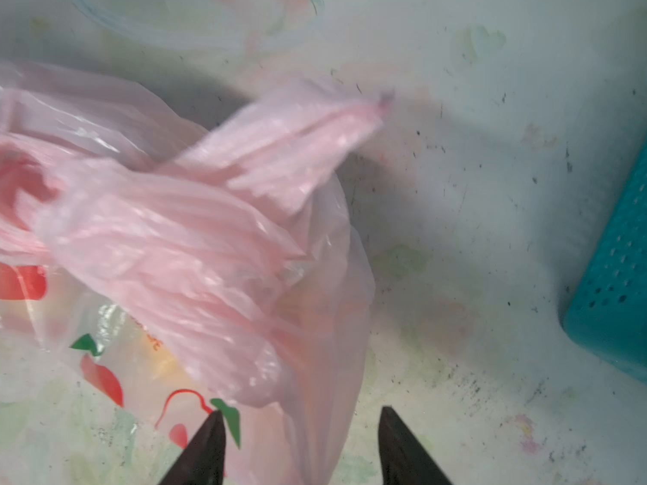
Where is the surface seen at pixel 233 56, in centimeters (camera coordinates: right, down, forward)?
(-9.3, -17.6, 29.6)

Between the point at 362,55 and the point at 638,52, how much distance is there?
0.820ft

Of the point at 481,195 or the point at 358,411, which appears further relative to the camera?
the point at 481,195

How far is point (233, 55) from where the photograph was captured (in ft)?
0.974

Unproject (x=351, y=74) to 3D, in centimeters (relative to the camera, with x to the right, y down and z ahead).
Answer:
(2.6, -15.3, 29.5)

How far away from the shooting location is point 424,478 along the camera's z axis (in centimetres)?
6.6

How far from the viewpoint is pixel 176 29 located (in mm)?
302

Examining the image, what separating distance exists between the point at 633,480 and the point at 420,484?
29.6 centimetres

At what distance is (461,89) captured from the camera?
29.3 cm

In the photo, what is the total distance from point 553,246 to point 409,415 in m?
0.181

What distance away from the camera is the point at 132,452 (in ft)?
0.729

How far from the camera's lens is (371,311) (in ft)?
0.820

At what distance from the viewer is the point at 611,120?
28.9 cm

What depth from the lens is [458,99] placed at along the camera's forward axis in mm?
291

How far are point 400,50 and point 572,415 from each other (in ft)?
1.086

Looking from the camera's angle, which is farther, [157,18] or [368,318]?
[157,18]

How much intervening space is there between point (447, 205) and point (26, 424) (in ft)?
1.355

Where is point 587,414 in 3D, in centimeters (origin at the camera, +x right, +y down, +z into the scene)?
(20.5, 12.6, 24.0)

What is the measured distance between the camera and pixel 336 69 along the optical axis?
29.6 cm

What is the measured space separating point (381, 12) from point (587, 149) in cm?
22.5

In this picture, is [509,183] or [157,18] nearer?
[509,183]
